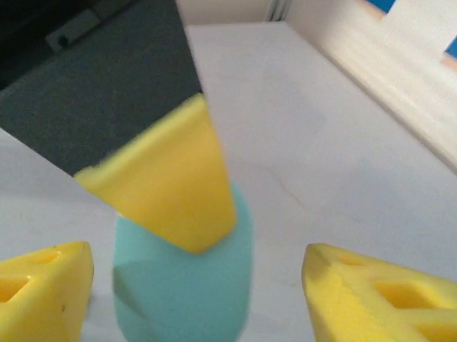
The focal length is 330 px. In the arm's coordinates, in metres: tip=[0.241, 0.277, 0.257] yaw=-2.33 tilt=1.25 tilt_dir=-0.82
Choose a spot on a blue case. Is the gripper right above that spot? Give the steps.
Blue case: at (179, 296)
Where the gripper would land: (198, 258)
Error right in the picture ≈ -0.005 m
Error up in the picture ≈ -0.010 m
Picture right, in the arm's axes = (cos(yaw), sin(yaw)) = (cos(-2.33), sin(-2.33)) = (-0.688, -0.725)
Picture up, in the arm's axes = (-sin(yaw), cos(yaw)) = (0.725, -0.688)
Move = error right * picture right + error up * picture up = -0.005 * (-0.688, -0.725) + (-0.010) * (0.725, -0.688) = (-0.004, 0.011) m
Goal = tip + move = (0.241, 0.277) + (-0.004, 0.011) = (0.237, 0.288) m
Length of the move = sqrt((-0.004)^2 + 0.011^2) = 0.012 m
Lined up (within 0.02 m)? 0.012 < 0.02, so yes
